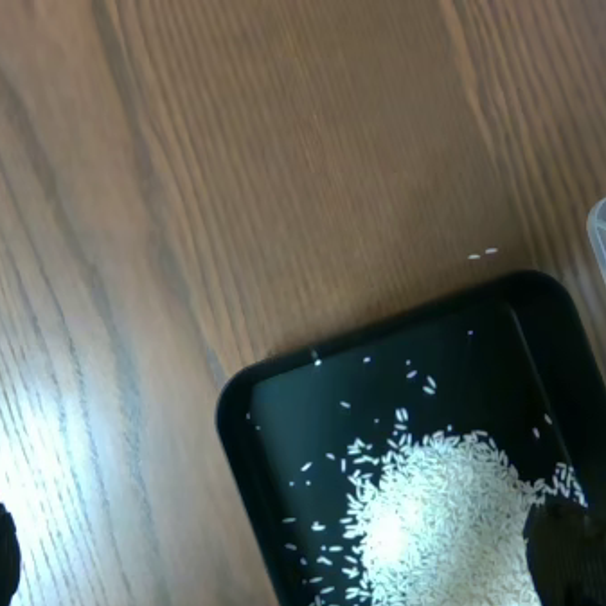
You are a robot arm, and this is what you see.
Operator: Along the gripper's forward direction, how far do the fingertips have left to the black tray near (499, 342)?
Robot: Looks like 21.5 cm.
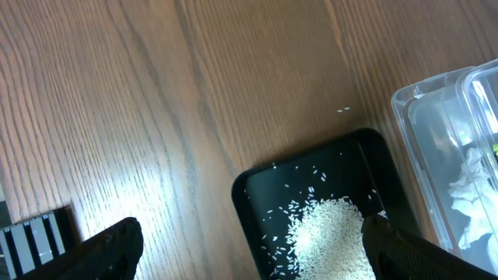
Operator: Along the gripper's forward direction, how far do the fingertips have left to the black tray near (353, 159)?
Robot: Looks like 20.7 cm.
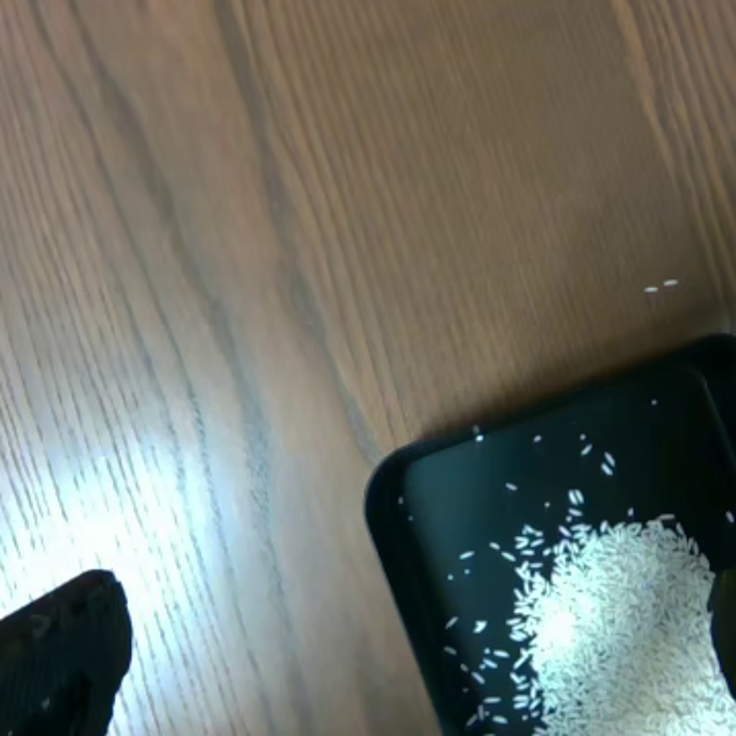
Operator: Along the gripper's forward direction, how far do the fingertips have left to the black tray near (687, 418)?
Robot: Looks like 20.7 cm.
